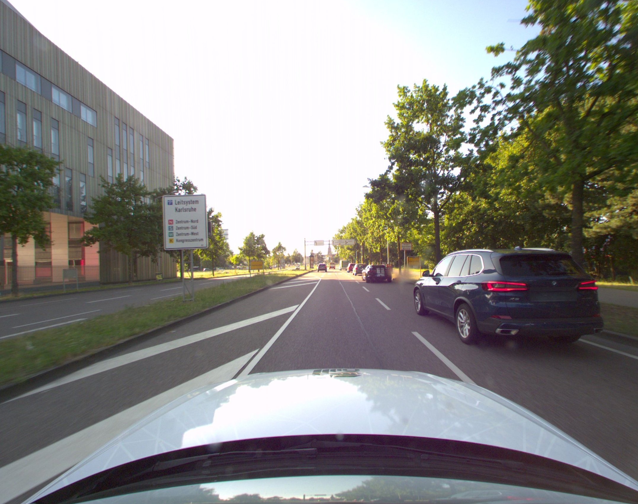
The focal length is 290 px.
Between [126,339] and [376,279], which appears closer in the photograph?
[126,339]

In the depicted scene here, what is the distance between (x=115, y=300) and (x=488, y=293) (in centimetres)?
1699

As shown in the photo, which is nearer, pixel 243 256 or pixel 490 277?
pixel 490 277

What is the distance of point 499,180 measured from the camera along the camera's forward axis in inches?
337

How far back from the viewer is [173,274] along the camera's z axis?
4884cm

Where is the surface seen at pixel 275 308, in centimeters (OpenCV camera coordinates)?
(-145, 192, 987)

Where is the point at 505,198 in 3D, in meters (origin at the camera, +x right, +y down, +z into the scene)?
(14.16, -3.95, 21.22)

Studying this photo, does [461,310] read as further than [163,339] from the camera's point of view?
No

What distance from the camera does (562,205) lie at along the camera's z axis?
61.8ft

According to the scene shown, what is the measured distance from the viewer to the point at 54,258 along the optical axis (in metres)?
33.7

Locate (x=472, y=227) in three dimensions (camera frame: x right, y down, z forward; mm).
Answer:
(14628, -2262, 26678)

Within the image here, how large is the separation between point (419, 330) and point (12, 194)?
24245 mm

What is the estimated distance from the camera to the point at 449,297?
19.1 feet

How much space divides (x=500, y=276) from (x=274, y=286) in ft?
53.1

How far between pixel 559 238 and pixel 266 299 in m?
18.7

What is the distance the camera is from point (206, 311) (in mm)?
8894

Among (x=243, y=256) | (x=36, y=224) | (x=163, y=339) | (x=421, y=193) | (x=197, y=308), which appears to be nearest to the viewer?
(x=163, y=339)

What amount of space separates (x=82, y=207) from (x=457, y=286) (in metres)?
38.8

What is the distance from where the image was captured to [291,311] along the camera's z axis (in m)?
9.36

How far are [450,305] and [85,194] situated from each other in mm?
39144

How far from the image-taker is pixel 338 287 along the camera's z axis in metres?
18.3

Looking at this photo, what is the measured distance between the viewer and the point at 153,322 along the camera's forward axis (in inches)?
273

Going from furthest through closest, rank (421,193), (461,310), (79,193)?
(79,193), (421,193), (461,310)
